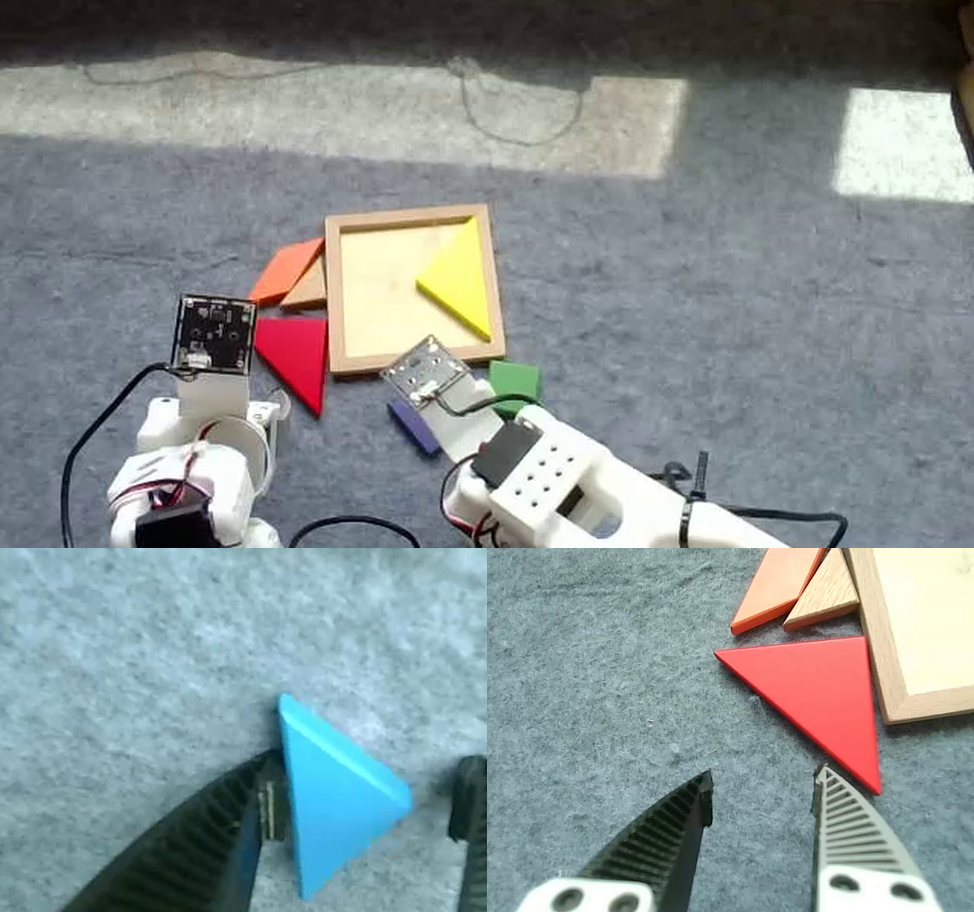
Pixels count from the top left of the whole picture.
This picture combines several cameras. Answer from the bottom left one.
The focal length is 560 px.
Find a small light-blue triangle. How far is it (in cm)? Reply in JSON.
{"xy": [336, 801], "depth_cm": 10.7}
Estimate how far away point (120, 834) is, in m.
0.123
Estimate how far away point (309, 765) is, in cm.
10.4
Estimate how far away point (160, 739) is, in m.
0.113
